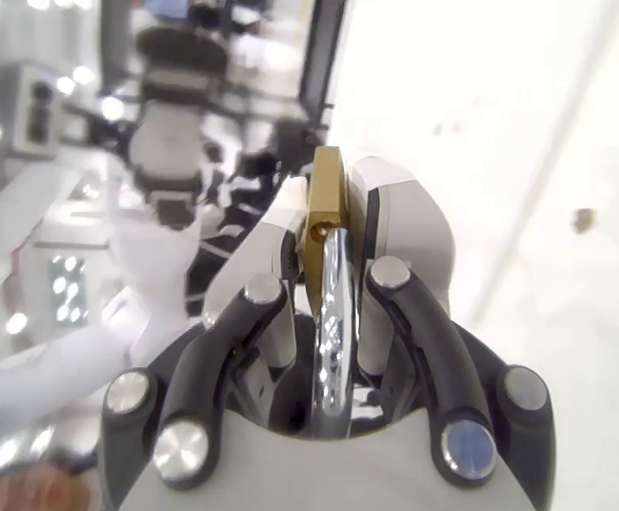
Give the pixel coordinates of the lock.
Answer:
(324, 219)

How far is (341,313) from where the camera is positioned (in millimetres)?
95

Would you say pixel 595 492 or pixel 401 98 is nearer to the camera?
pixel 595 492

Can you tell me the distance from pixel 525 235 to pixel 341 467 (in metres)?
0.20

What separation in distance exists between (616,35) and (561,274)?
0.407ft

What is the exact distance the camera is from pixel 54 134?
271 millimetres

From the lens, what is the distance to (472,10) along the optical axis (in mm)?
249

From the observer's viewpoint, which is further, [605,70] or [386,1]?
[386,1]

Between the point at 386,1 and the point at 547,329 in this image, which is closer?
the point at 547,329

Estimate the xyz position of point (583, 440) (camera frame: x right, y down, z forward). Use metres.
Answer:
(0.135, 0.092, 0.189)

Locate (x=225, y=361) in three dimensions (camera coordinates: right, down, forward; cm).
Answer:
(-1.5, 1.9, 7.4)

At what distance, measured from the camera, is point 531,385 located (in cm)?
7.3

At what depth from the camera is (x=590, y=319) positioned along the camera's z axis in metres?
0.18

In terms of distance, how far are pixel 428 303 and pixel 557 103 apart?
7.09 inches

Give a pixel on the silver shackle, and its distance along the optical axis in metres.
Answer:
(332,336), 0.094 metres

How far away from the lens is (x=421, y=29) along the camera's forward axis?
1.031ft

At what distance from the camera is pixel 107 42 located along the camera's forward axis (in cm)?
108.4

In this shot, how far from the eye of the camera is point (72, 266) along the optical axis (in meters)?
4.71

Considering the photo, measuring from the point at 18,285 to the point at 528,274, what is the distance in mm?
5540
